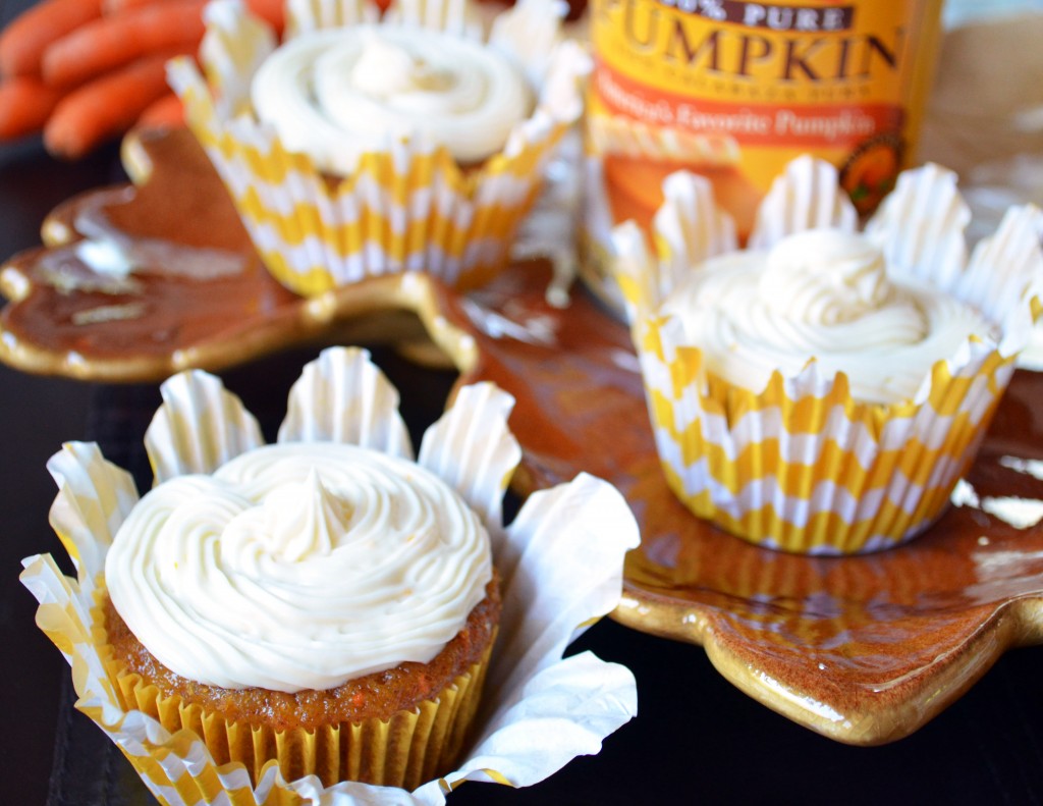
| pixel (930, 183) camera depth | 440mm |
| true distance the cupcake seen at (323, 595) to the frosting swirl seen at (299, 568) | 7mm |
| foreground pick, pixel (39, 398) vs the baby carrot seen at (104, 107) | pixel (39, 398) |
